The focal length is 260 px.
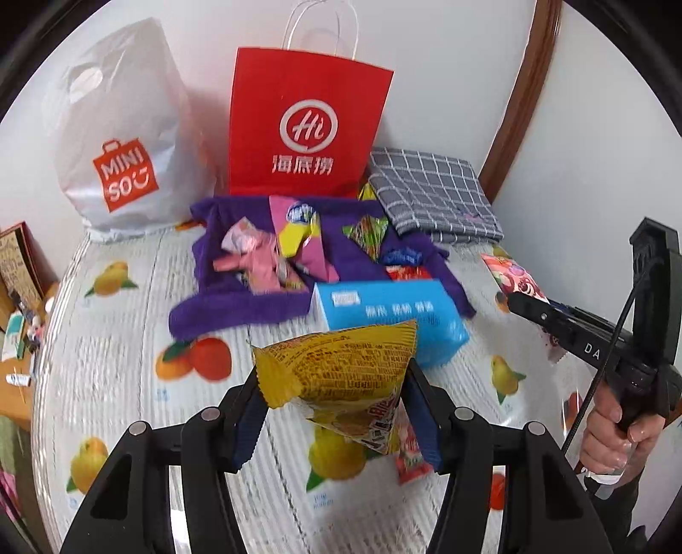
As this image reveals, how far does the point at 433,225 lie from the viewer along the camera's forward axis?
41.4cm

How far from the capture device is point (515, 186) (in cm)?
58.0

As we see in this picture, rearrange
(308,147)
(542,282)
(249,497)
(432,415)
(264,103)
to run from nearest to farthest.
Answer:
(432,415), (249,497), (264,103), (308,147), (542,282)

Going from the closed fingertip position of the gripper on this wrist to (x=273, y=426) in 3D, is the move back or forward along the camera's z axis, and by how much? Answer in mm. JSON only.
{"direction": "forward", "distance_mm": 76}

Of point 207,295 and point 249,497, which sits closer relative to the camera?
point 249,497

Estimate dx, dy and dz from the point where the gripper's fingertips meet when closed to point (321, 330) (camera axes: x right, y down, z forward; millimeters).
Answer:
(-14, -2, 111)

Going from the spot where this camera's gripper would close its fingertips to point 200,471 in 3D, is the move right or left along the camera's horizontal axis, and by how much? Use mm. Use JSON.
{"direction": "left", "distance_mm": 33}

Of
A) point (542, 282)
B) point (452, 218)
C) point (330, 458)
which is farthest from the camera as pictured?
point (542, 282)

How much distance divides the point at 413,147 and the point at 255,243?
45.4 cm

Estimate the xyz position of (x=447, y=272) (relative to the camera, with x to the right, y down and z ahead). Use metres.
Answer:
(0.163, -0.035, 0.358)

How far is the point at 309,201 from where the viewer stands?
1.327 ft

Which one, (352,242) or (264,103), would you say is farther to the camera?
(352,242)

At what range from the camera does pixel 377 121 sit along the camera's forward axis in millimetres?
339

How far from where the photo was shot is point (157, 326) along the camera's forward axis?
23.8 cm

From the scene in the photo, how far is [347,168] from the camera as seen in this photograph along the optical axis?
15.47 inches

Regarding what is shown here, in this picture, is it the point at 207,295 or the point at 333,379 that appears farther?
the point at 207,295

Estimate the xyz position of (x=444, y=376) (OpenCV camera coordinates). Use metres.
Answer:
(0.126, 0.095, 0.278)

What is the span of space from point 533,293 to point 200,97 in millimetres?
544

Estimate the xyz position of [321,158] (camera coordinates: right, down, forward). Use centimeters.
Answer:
(-2.3, -21.3, 36.6)

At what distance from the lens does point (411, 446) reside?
0.205 metres

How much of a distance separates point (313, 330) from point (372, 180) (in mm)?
319

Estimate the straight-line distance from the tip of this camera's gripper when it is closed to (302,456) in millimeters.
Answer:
124

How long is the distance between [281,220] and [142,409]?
0.254 meters

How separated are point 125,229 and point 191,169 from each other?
143mm

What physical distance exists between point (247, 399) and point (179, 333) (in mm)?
199

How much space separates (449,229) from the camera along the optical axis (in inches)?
17.11

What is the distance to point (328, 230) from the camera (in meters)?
0.406
